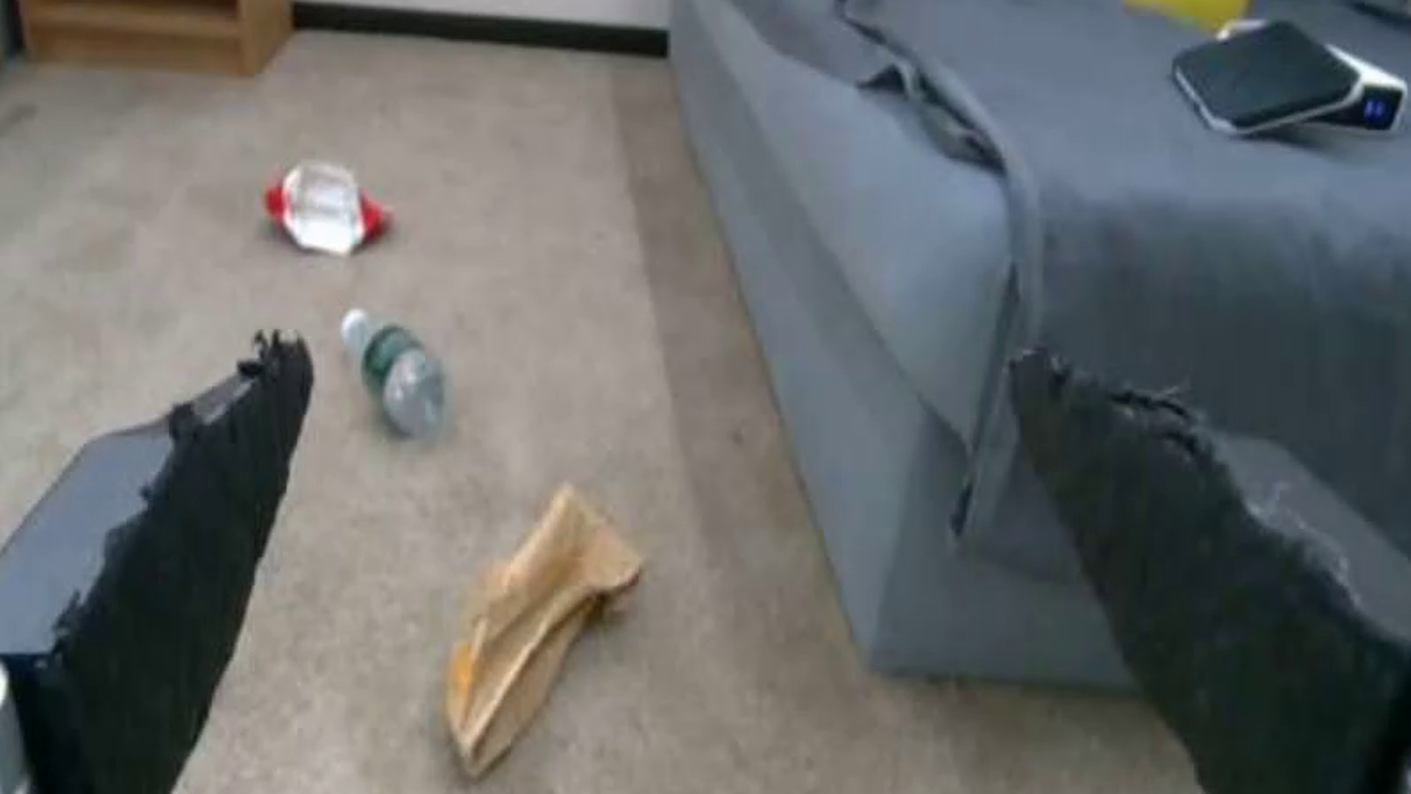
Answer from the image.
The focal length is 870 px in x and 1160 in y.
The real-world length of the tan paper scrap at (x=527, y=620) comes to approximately 0.180 metres.
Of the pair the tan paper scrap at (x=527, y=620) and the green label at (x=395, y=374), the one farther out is the green label.
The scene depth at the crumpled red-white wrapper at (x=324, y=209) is 1.106 metres.
